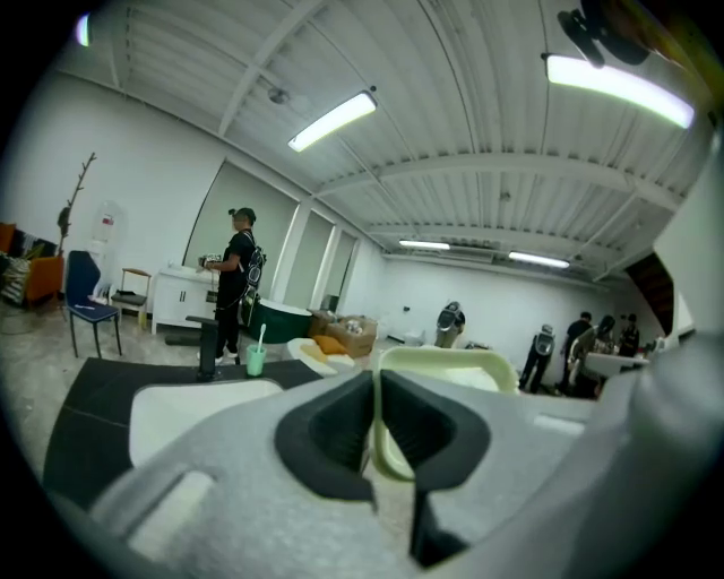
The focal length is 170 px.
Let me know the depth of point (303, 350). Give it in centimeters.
~203.1 cm.
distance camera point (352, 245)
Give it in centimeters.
~450.6 cm.
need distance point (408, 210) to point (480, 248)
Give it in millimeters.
~1947 mm.
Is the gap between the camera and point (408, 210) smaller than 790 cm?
Yep.
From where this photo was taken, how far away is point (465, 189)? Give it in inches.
~81.8 in.
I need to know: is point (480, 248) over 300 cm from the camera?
Yep.
